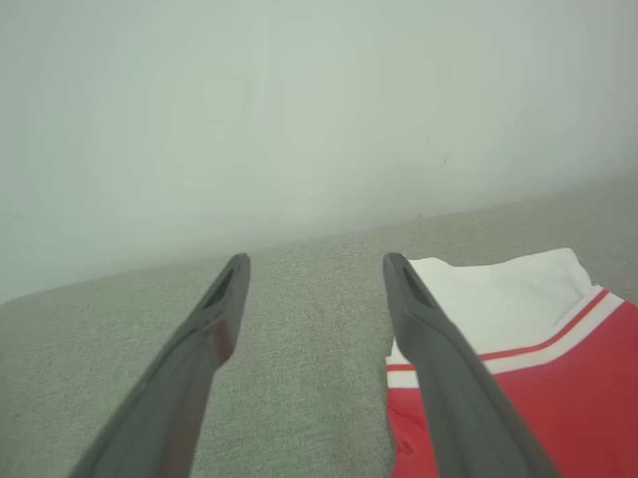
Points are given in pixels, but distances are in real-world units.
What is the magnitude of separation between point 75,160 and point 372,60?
38.0cm

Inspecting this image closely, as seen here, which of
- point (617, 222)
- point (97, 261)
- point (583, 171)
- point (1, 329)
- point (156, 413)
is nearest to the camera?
point (156, 413)

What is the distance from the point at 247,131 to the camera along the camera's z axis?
420 millimetres

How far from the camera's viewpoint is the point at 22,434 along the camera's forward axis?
189mm

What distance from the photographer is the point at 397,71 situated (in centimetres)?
42.1

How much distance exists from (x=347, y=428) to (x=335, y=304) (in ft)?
0.33

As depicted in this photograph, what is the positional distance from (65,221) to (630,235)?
0.66m

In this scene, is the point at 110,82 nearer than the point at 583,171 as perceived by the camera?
Yes

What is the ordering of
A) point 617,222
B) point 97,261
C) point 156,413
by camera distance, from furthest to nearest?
point 97,261 → point 617,222 → point 156,413

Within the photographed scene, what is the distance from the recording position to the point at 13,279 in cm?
44.8

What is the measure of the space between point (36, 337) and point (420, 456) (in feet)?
1.01

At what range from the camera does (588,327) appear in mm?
213

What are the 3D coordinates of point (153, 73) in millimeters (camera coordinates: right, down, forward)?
(-186, -186, 371)

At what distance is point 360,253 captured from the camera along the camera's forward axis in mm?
333

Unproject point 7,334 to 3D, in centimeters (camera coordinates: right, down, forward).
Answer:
(-27.5, 8.4, 27.5)

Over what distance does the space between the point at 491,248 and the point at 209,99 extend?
35.2cm

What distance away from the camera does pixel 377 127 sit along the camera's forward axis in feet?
1.48

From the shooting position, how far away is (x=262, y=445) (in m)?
0.18

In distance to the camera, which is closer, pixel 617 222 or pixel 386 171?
pixel 617 222

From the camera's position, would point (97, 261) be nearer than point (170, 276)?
No

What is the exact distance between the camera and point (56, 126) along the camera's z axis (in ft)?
1.23

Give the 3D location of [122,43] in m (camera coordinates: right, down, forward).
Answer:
(-0.211, -0.210, 0.353)

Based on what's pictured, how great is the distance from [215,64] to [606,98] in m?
0.56
